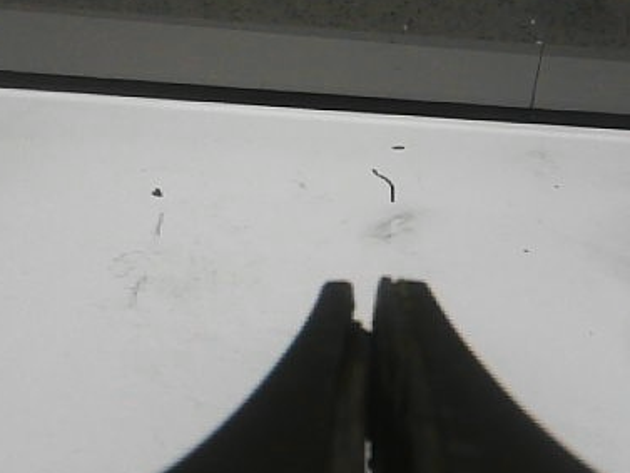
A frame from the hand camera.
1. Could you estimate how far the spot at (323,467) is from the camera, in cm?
7.5 centimetres
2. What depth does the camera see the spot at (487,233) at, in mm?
430 millimetres
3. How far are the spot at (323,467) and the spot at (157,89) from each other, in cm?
49.9 centimetres
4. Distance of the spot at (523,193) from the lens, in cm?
46.5 centimetres
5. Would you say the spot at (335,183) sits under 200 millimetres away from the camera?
Nope
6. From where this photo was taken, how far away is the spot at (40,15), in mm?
522 millimetres
